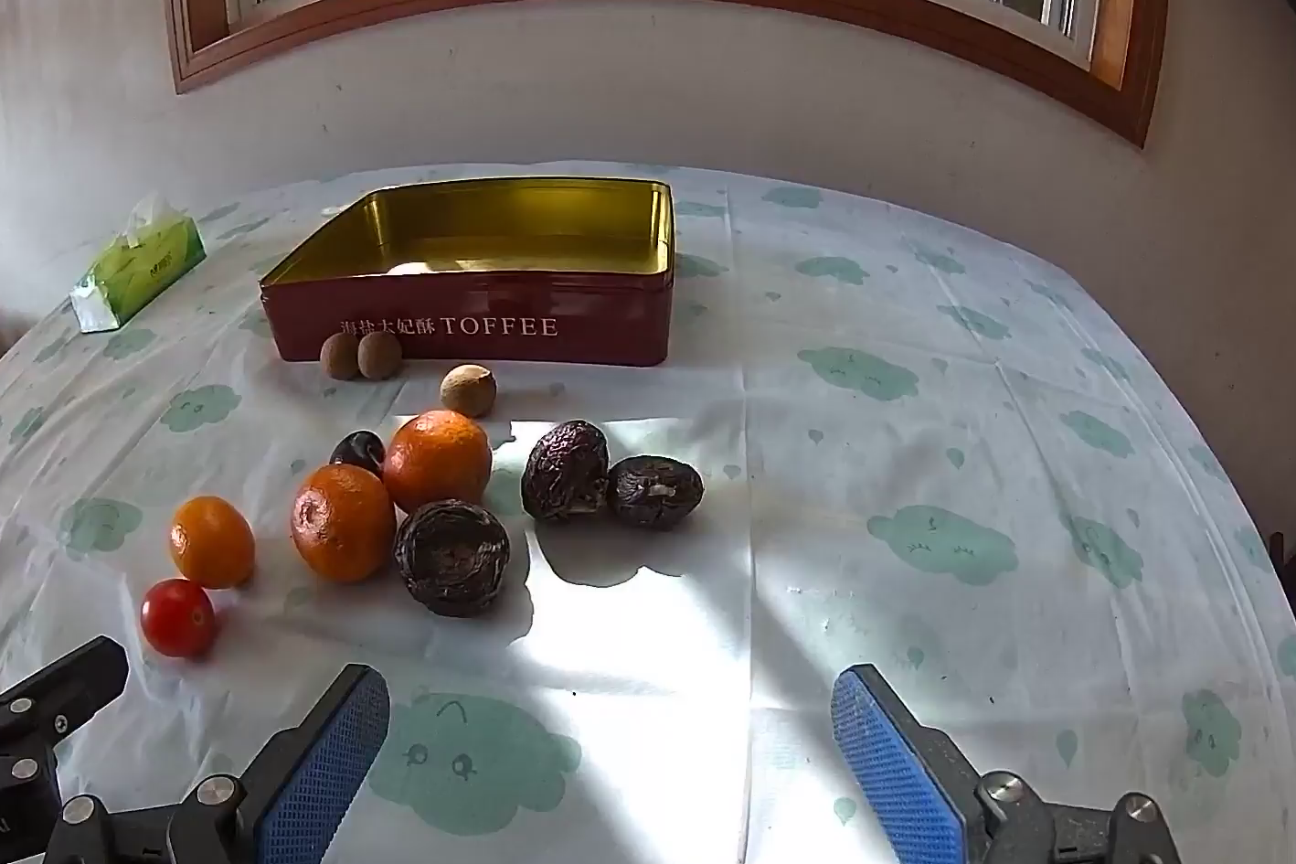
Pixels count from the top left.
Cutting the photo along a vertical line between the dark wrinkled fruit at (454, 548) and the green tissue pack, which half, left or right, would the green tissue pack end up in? left
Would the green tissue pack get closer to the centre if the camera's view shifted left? yes
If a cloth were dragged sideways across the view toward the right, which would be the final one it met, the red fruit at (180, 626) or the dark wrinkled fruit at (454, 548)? the dark wrinkled fruit
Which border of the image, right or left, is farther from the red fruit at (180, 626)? right
